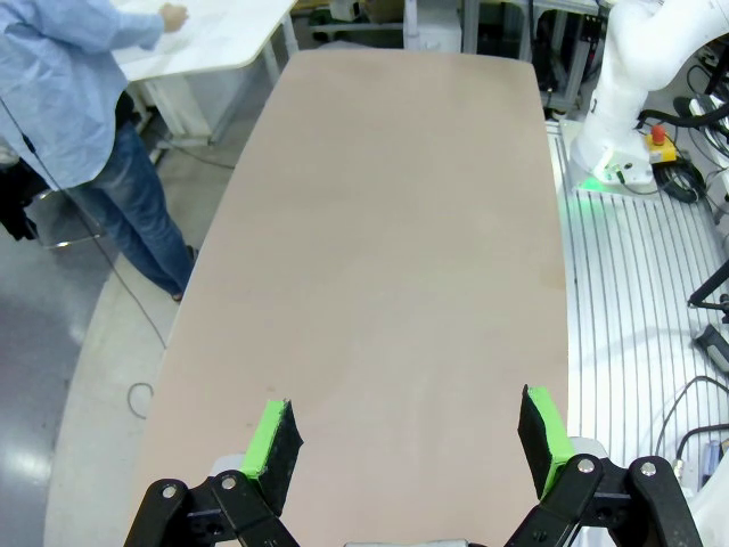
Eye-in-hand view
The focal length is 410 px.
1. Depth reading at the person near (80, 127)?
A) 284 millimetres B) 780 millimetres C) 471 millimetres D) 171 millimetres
B)
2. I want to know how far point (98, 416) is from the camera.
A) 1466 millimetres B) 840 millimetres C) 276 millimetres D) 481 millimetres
A)
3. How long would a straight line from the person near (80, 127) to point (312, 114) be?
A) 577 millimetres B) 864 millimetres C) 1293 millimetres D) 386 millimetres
A)
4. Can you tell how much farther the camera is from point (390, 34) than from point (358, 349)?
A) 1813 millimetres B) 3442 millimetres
A)
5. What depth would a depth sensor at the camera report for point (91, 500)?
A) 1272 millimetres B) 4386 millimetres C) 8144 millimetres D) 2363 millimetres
A)
